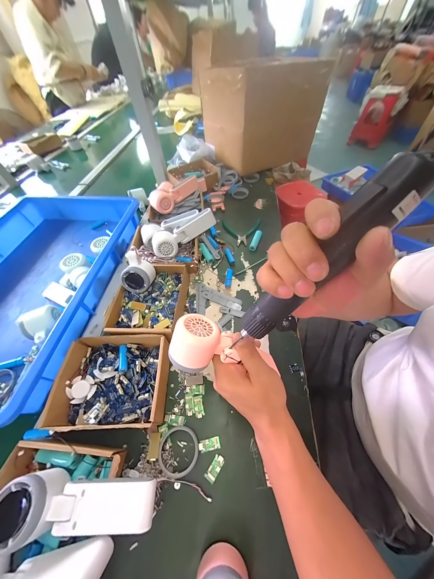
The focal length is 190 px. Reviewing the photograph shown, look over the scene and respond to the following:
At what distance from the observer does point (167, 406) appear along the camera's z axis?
1.061ft

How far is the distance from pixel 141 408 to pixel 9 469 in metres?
0.166

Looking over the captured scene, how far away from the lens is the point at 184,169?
751 millimetres

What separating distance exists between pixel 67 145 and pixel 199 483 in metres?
1.504

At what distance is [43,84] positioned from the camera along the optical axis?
1.447m

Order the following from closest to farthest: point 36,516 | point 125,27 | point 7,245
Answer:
point 36,516 → point 125,27 → point 7,245

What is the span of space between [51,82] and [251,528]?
2483 mm

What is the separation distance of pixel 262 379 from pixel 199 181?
0.620 meters

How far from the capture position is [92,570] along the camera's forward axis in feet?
0.589

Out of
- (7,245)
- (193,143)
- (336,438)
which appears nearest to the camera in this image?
(336,438)

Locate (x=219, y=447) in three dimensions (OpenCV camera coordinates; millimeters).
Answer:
(4, 240, 288)

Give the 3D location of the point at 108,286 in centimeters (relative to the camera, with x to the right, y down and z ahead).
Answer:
(-27.3, -0.8, 47.7)

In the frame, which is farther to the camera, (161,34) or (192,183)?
(161,34)

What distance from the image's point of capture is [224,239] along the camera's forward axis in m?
0.546

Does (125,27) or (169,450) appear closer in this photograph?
(169,450)

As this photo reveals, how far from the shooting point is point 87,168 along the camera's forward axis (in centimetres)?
109.4

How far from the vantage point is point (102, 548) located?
0.640ft

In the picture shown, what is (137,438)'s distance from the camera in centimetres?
30.2

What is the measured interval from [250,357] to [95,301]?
1.274 ft

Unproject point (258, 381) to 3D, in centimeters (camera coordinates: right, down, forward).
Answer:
(5.1, 11.1, 23.1)

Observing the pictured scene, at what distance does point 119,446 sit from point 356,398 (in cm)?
43.5

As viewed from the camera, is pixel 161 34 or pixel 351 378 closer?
pixel 351 378

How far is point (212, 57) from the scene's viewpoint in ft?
4.658
